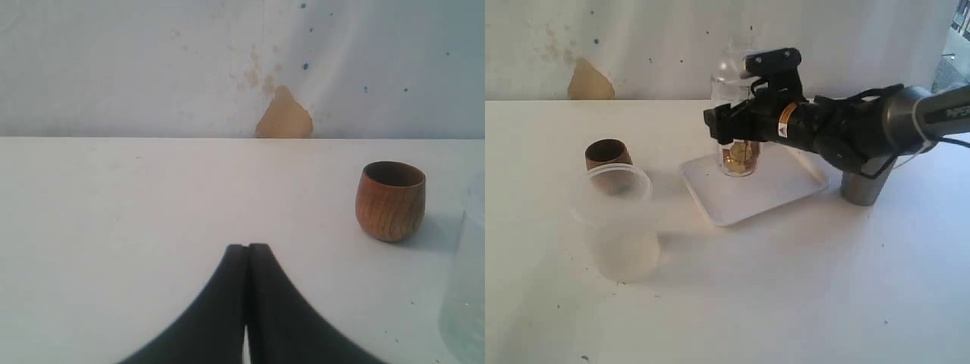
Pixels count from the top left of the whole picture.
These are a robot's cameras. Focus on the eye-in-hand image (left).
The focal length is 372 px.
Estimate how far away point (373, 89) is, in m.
0.622
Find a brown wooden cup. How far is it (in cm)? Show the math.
Location: (391, 200)
Edge pixels: (387, 242), (392, 162)
Size in the image = sqrt((392 - 387)**2 + (242 - 162)**2) = 80 px
Physical size ~ 8.2 cm
Distance = focal length * physical size / size in the image = 372 * 8.2 / 80 = 38.1 cm
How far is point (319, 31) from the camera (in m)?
0.583
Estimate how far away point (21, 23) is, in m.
0.613
